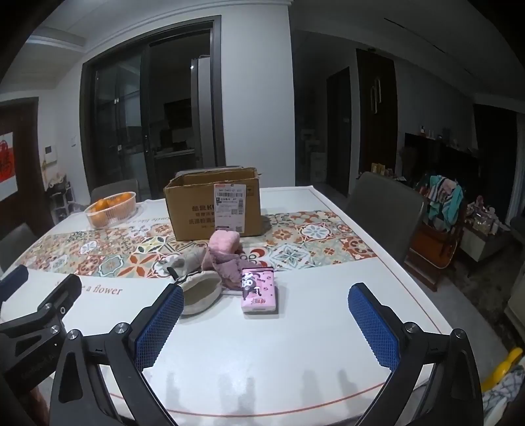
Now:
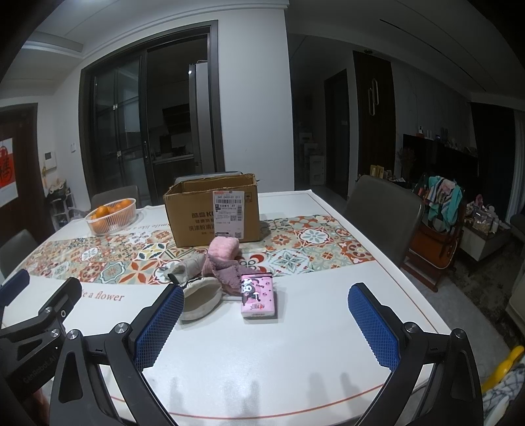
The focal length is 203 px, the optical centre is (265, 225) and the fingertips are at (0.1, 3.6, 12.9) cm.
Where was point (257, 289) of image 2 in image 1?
[258, 283]
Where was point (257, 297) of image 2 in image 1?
[258, 291]
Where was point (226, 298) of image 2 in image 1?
[226, 292]
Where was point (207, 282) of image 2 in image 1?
[207, 276]
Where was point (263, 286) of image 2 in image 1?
[265, 280]
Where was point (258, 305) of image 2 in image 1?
[259, 299]
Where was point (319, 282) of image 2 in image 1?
[320, 278]
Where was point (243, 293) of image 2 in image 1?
[243, 287]
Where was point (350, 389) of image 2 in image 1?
[347, 387]
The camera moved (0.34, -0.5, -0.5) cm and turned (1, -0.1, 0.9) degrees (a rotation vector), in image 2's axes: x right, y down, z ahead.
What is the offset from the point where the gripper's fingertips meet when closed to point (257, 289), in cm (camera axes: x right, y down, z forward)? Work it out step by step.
Same point in image 1: (258, 283)
Lens distortion: small
With the camera's turn undone = (258, 283) rotated by (-1, 0.1, -0.9) degrees = (259, 287)
Parallax in x = 259 - 257 = 2 px, too small to triangulate
Estimated depth ≈ 30.7 cm
Right of the camera ≈ -1.2 cm
Down from the camera ≈ 9.9 cm
From the fingertips = (right, down, depth) - fingertips = (-1.2, 9.9, 30.7) - (0.1, 3.6, 12.9) = (-1.3, 6.3, 17.8) cm
Is that point where the fingertips would close? no
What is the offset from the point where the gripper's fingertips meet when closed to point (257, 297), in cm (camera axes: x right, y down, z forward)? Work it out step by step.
Same point in image 1: (258, 291)
Lens distortion: small
With the camera's turn undone = (258, 291) rotated by (-1, 0.1, -0.9) degrees = (259, 295)
Parallax in x = 259 - 257 = 2 px, too small to triangulate
Estimated depth ≈ 29.8 cm
Right of the camera ≈ -1.2 cm
Down from the camera ≈ 11.0 cm
From the fingertips = (right, down, depth) - fingertips = (-1.2, 11.0, 29.8) - (0.1, 3.6, 12.9) = (-1.3, 7.4, 16.9) cm
Is that point where the fingertips would close? no
